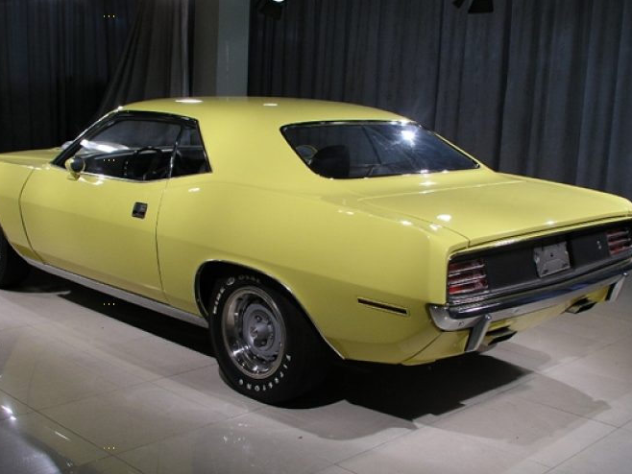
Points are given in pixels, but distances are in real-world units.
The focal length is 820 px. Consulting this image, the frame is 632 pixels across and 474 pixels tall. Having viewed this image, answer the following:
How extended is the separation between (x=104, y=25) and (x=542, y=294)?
33.1 ft

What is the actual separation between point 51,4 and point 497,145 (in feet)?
20.8

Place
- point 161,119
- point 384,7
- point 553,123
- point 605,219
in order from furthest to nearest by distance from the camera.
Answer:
point 384,7 → point 553,123 → point 161,119 → point 605,219

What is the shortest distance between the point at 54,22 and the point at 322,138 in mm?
6966

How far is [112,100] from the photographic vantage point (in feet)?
37.9

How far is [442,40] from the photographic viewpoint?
9466 millimetres

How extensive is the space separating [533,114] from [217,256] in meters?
5.95

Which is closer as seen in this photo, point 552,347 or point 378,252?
point 378,252

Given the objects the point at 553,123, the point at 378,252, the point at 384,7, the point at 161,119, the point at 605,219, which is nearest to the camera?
the point at 378,252

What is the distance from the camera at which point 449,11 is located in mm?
9350

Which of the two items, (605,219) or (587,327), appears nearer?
(605,219)

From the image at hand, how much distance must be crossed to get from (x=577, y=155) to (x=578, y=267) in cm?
525

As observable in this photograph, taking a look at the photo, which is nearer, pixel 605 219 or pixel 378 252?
pixel 378 252

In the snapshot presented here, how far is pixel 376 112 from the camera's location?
4.50 m

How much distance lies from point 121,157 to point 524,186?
2.27m

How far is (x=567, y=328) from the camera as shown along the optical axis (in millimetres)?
4961

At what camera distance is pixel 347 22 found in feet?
34.4

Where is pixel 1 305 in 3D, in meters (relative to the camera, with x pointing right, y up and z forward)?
(-1.93, -0.42, 4.95)

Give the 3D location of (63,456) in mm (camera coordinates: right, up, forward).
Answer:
(-943, -821, 3019)

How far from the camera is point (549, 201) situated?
3642 mm

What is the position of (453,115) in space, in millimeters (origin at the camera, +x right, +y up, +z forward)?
(1579, 1392, 9443)

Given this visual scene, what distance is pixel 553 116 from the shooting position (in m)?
8.49

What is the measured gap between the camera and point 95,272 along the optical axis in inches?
170
